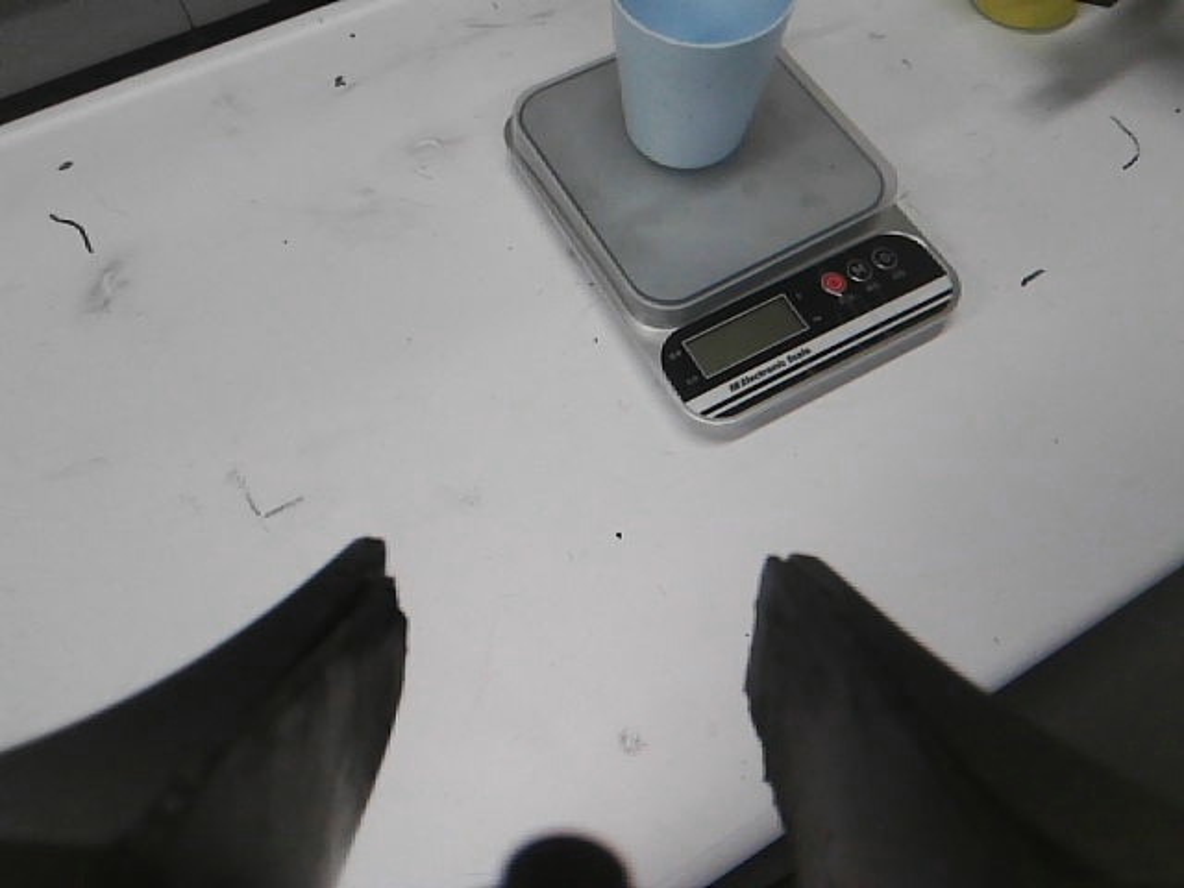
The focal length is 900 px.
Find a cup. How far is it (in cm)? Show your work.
Pixel: (692, 56)
Opposite edges: (620, 84), (763, 84)
Apparent size = 763 - 620 = 143 px
True size ~ 6.0 cm
Depth = focal length * true size / apparent size = 900 * 6.0 / 143 = 37.8 cm
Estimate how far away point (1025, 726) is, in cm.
7.8
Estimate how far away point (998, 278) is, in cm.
44.2
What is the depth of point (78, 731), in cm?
7.1
